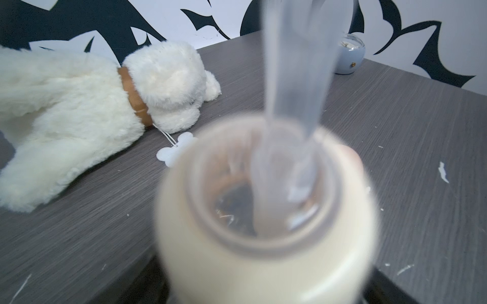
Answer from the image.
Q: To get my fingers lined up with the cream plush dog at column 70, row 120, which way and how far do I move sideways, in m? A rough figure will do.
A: 0.17 to the left
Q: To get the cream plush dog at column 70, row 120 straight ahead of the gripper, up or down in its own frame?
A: up
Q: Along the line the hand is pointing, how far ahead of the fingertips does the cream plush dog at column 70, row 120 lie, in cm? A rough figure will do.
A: 10
